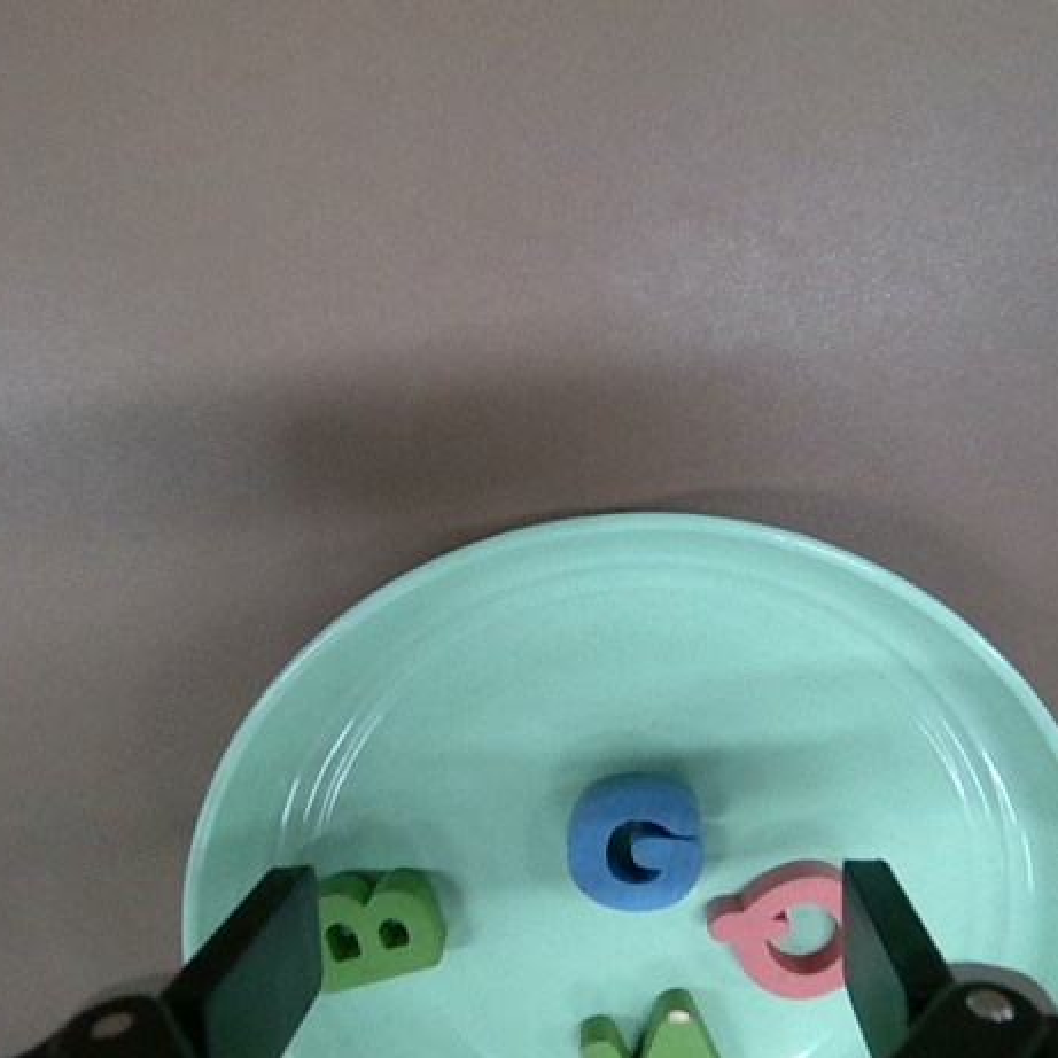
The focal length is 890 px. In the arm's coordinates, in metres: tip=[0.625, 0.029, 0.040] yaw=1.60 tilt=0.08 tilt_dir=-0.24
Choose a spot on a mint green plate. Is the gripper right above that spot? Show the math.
Mint green plate: at (834, 717)
Spot straight below the gripper: (592, 790)
Error right in the picture ≈ 0.054 m
Error up in the picture ≈ 0.015 m
Picture right, in the arm's axes = (cos(yaw), sin(yaw)) = (cos(1.60), sin(1.60)) = (-0.029, 1.000)
Picture up, in the arm's axes = (-sin(yaw), cos(yaw)) = (-1.000, -0.029)
Move = error right × picture right + error up × picture up = 0.054 × (-0.029, 1.000) + 0.015 × (-1.000, -0.029) = (-0.017, 0.054) m
Target = tip + move = (0.625, 0.029) + (-0.017, 0.054) = (0.608, 0.083) m
Length of the move = √((-0.017)² + 0.054²) = 0.057 m
Lined up (within 0.02 m)? 0.057 ≥ 0.02, so no
